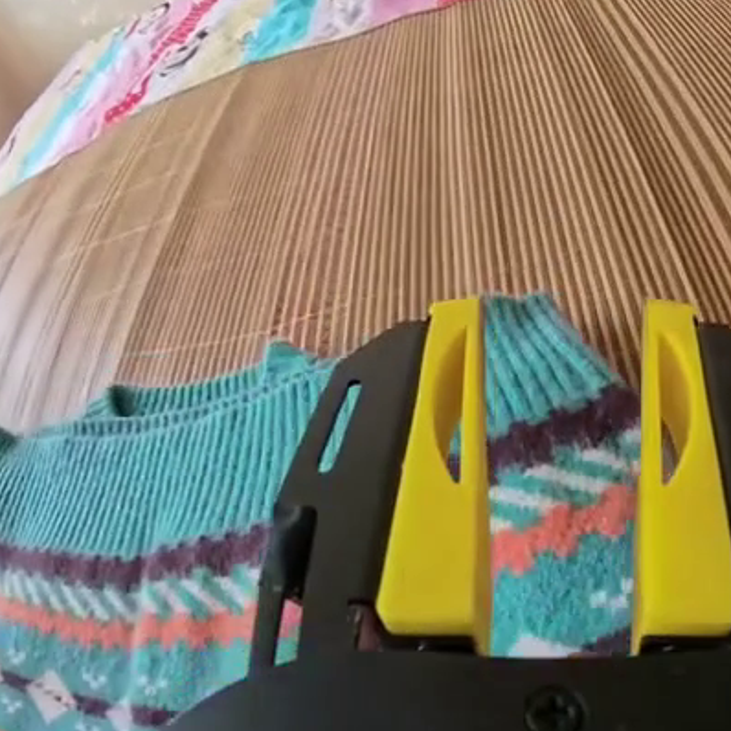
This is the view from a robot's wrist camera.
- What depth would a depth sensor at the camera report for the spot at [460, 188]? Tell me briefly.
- Seen from the camera, the spot at [460, 188] lies at a depth of 411 millimeters.
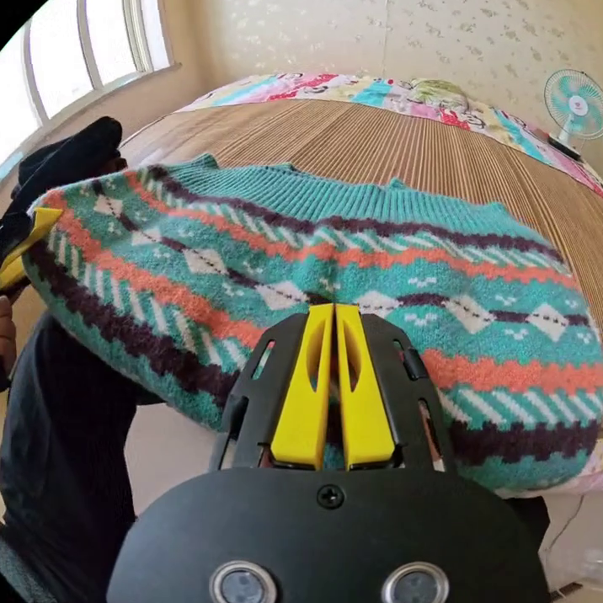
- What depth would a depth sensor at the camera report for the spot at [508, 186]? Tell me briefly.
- Seen from the camera, the spot at [508, 186] lies at a depth of 337 millimeters.
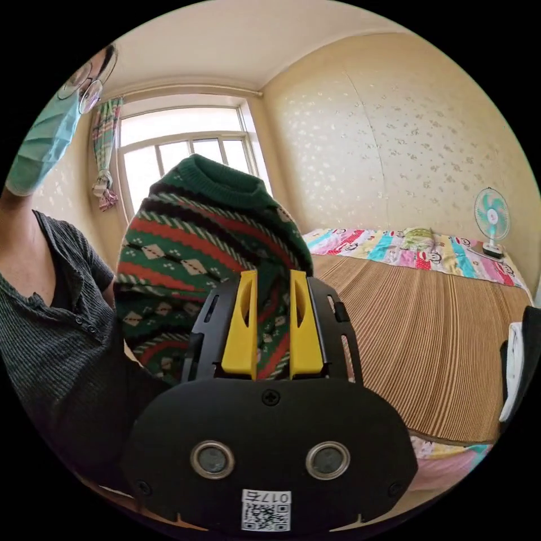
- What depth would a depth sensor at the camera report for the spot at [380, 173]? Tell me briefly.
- Seen from the camera, the spot at [380, 173] lies at a depth of 1122 millimeters.
